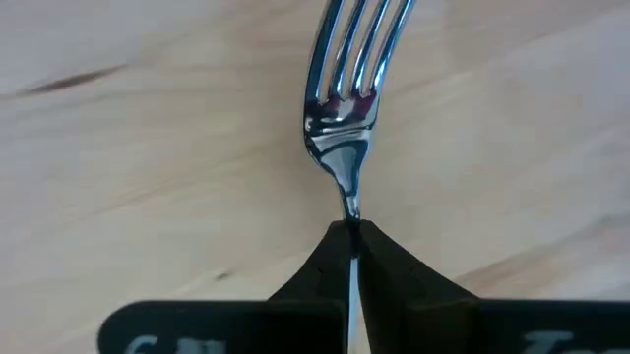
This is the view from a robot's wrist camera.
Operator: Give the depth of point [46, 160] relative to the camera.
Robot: Close to 10.7 cm.
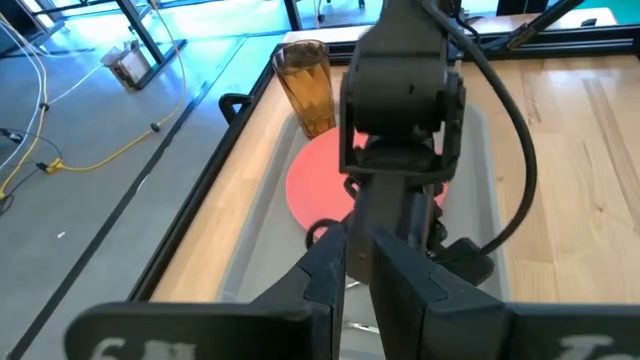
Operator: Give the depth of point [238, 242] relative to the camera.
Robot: Close to 48.8 cm.
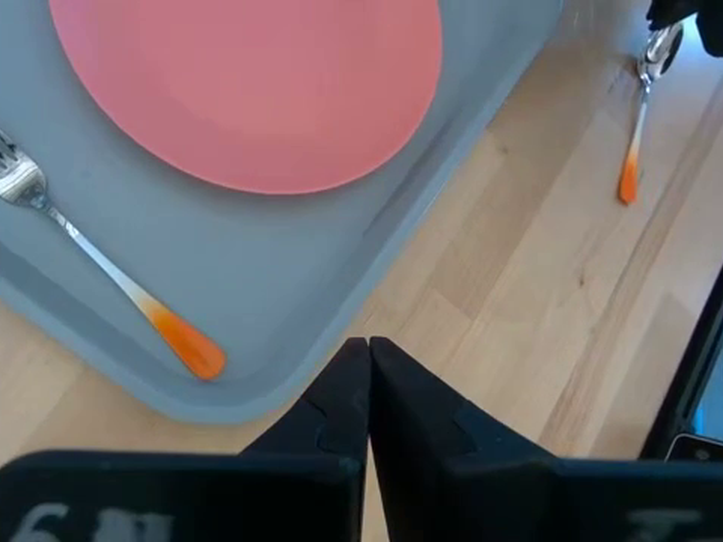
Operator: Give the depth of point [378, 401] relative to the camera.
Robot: Close to 8.8 cm.
